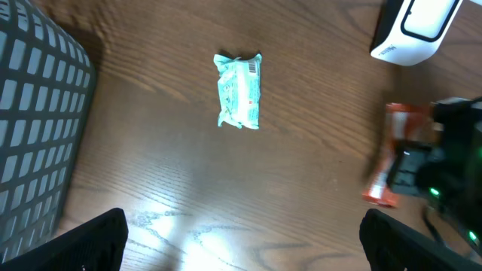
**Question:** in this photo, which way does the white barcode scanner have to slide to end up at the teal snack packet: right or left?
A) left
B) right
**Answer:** A)

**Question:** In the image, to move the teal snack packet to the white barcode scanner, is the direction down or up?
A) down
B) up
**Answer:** B)

